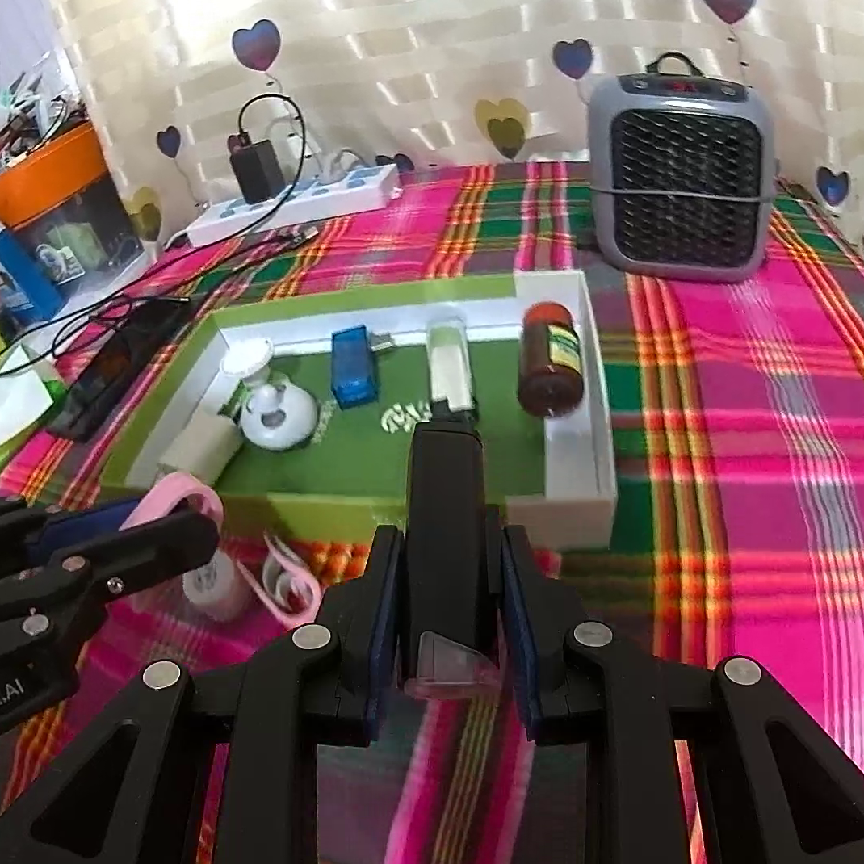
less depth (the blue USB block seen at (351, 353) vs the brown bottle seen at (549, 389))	The brown bottle.
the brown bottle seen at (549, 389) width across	28 millimeters.
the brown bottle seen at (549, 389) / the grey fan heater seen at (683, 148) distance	166 millimeters.
